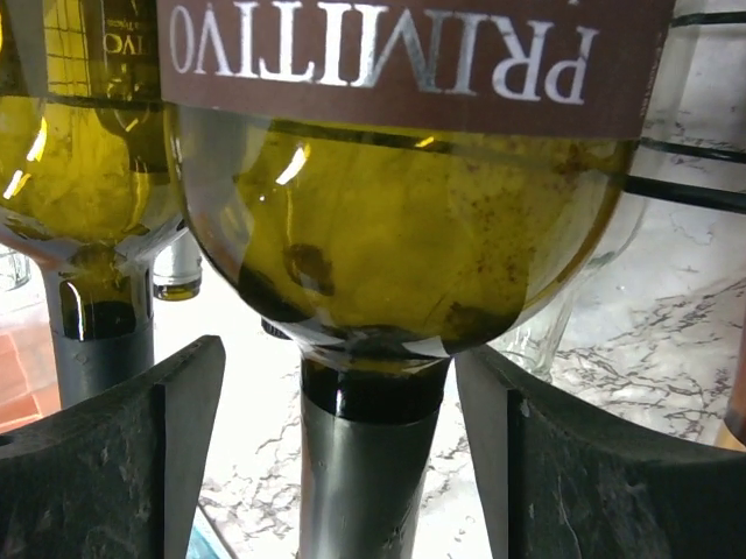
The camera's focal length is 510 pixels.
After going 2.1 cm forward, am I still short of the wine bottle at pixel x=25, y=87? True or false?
False.
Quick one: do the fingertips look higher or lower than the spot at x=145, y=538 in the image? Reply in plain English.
In the image, the fingertips appear higher than the spot at x=145, y=538.
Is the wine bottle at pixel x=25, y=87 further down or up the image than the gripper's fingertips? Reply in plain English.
The wine bottle at pixel x=25, y=87 is further up in the image.
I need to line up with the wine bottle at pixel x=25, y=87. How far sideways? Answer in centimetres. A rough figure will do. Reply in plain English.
6 cm to the left to line up with the wine bottle at pixel x=25, y=87.
